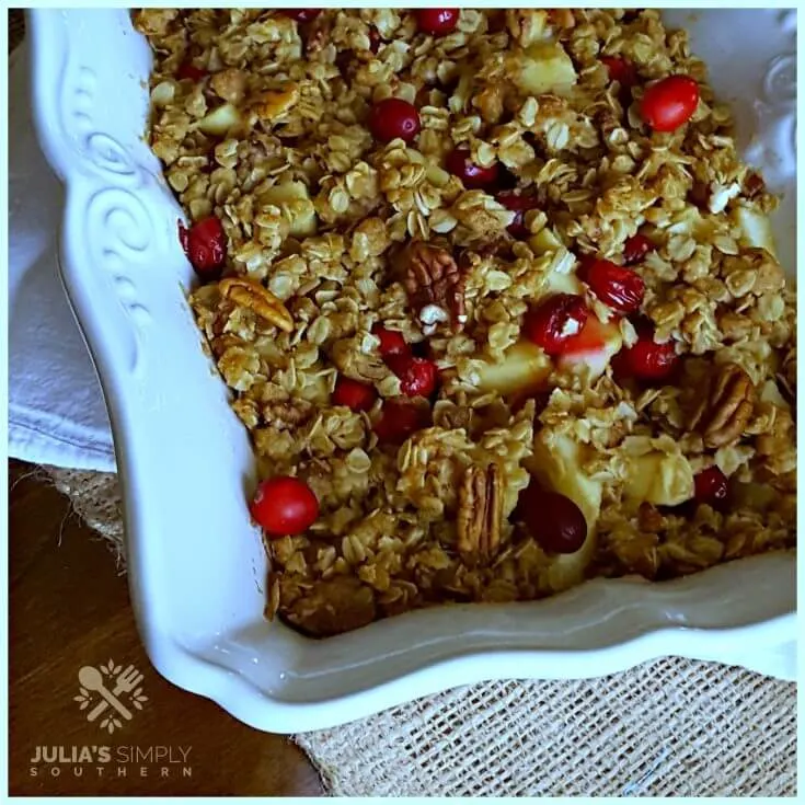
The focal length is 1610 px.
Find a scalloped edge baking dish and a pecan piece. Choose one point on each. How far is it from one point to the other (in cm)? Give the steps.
Scalloped edge baking dish: at (215, 447), depth ~ 44.6 cm
Pecan piece: at (480, 514), depth ~ 44.6 cm
Difference across the image ~ 7.6 cm
Depth difference = 44.6 - 44.6 = 0.0 cm
Distance = sqrt(difference across the image**2 + depth difference**2) = sqrt(7.6**2 + 0.0**2) = 7.6 cm
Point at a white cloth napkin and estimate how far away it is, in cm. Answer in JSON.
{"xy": [45, 314], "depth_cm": 51.1}
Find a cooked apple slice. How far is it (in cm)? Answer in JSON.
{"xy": [574, 486], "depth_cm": 45.3}
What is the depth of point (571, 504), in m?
0.445
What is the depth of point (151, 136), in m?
0.490
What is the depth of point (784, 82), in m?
0.503
